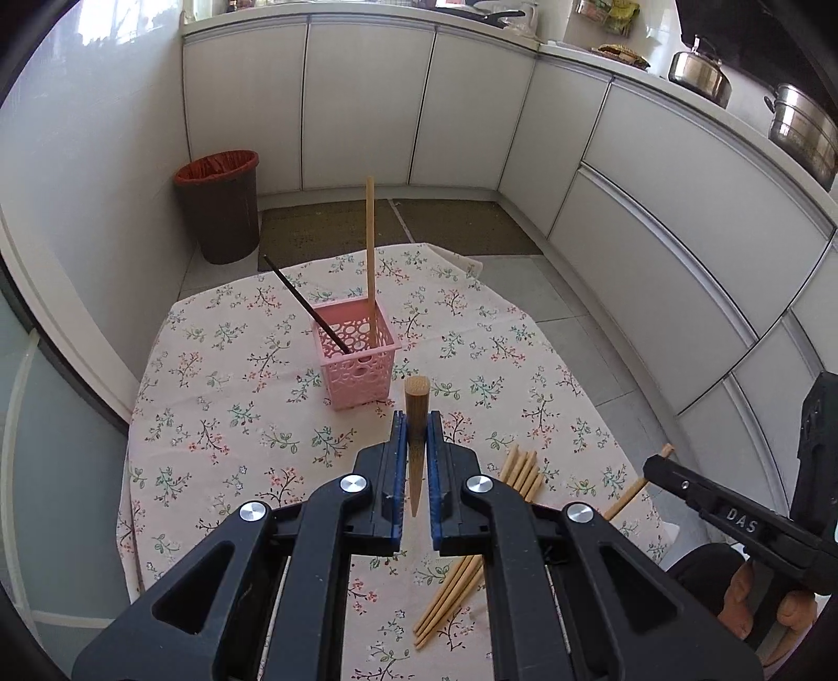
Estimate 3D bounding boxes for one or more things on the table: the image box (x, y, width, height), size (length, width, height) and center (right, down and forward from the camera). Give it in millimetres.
1. pink plastic basket: [312, 298, 89, 112]; [83, 78, 100]; [-69, 17, 344] mm

